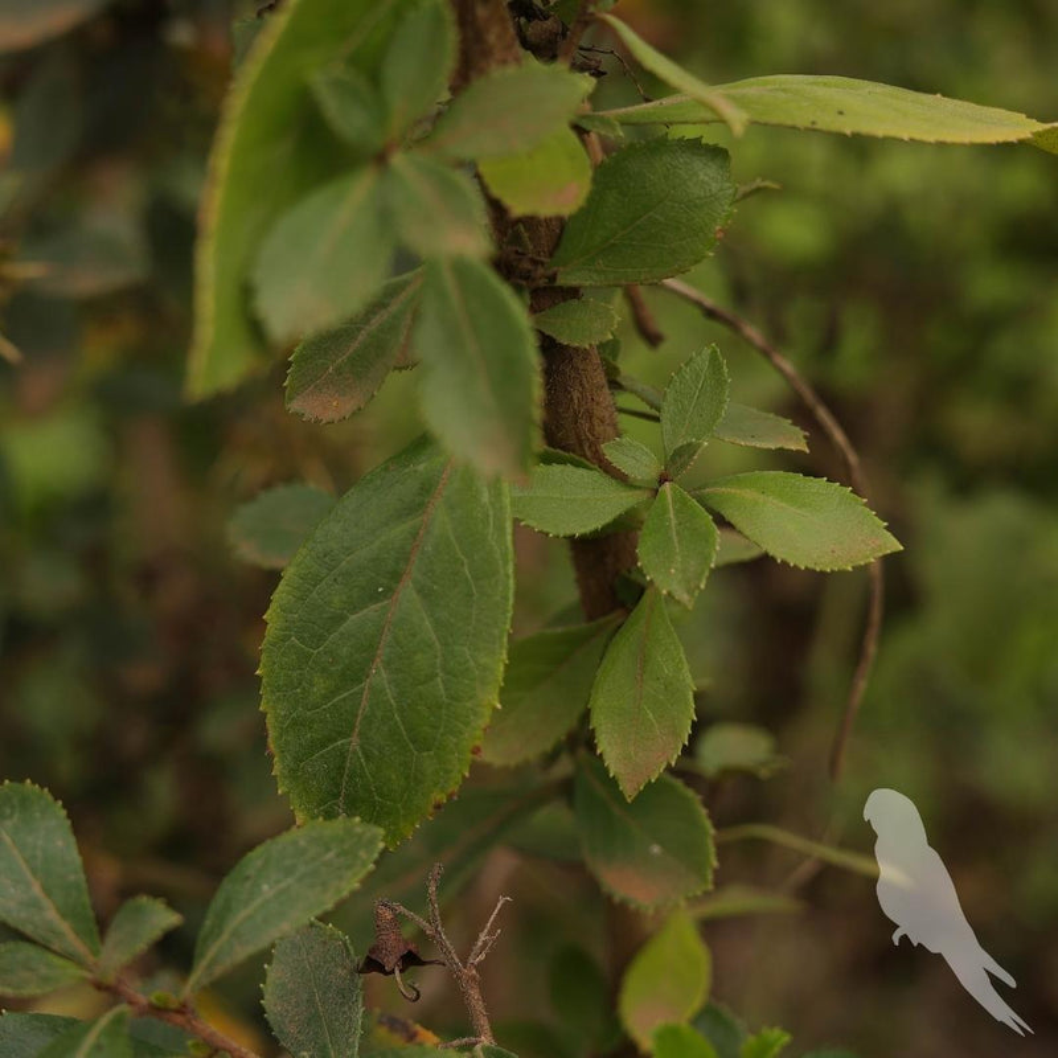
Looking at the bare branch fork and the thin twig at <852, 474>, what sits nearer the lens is the bare branch fork.
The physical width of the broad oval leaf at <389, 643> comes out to 1.3 inches.
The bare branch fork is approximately 0.6 inches in width.
